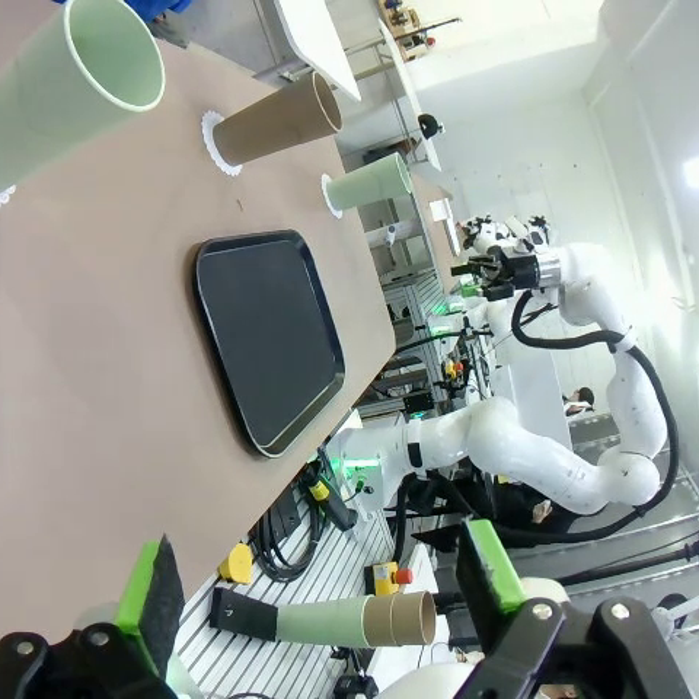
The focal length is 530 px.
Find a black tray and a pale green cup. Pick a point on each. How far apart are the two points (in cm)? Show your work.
Black tray: pixel (265, 313), depth: about 67.9 cm
Pale green cup: pixel (382, 181), depth: about 100.0 cm
Offset in the image plane: about 34.6 cm
Depth offset = 100.0 - 67.9 = 32.1 cm
Total distance = sqrt(offset in the image plane^2 + depth offset^2) = sqrt(34.6^2 + 32.1^2) = 47.2 cm
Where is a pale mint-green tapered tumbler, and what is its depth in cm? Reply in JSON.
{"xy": [45, 98], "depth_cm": 23.3}
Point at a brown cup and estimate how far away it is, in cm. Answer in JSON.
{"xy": [302, 112], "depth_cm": 59.6}
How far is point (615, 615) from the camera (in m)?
0.090
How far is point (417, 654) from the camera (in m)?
1.155
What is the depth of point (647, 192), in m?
3.801
